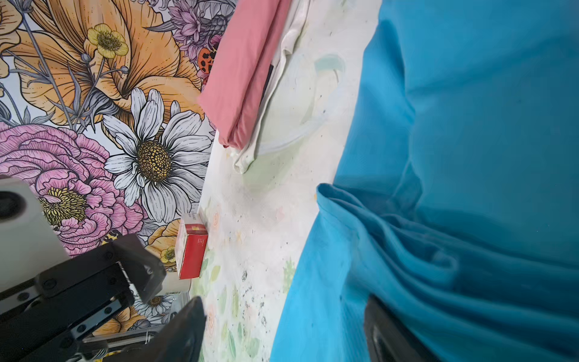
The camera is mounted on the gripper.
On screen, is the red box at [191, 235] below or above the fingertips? above
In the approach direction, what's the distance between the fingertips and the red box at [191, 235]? 11.6 inches
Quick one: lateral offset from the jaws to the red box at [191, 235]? 8.2 inches to the left
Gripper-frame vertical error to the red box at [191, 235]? 7.8 inches down
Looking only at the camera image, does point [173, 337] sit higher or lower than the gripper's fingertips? lower
